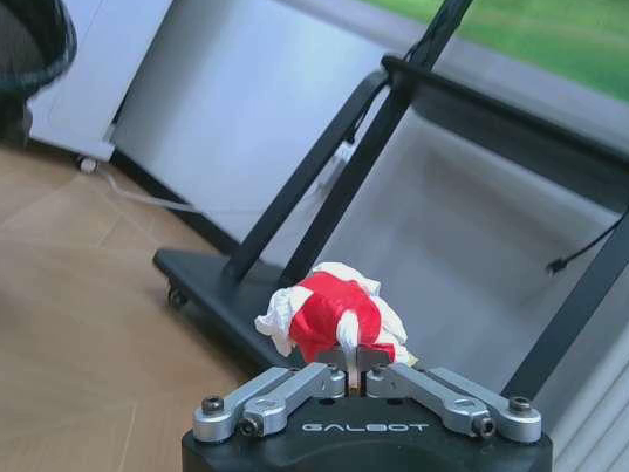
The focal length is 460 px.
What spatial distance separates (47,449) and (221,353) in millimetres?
359

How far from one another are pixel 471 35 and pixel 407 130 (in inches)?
10.09

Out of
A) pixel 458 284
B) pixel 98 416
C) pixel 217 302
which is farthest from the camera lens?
pixel 458 284

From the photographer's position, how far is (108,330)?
2.165ft

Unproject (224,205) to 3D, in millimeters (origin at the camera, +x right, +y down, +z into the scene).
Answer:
(-256, -86, 1319)

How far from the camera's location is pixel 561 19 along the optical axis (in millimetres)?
972

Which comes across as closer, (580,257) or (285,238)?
(580,257)

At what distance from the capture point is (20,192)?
0.939 m

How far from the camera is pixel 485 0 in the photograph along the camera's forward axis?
1055 mm

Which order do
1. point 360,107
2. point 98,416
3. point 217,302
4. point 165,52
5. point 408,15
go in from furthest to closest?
point 165,52 → point 408,15 → point 360,107 → point 217,302 → point 98,416

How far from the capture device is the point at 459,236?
1016 millimetres

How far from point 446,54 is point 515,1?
0.585ft

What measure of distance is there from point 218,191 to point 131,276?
51.9cm

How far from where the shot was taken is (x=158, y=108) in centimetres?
148.3

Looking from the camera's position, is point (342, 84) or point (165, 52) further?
point (165, 52)

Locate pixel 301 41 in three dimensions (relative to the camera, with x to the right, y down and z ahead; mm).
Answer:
(-34, -529, 1266)

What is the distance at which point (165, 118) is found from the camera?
4.806ft

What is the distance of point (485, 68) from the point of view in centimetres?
103.4

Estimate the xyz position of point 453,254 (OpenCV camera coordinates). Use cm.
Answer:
(31.2, 4.2, 101.6)

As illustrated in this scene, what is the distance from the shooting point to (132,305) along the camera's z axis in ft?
2.512

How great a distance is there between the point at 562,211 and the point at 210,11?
1.160 m

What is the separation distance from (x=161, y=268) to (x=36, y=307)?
209 mm

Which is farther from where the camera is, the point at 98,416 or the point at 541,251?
the point at 541,251
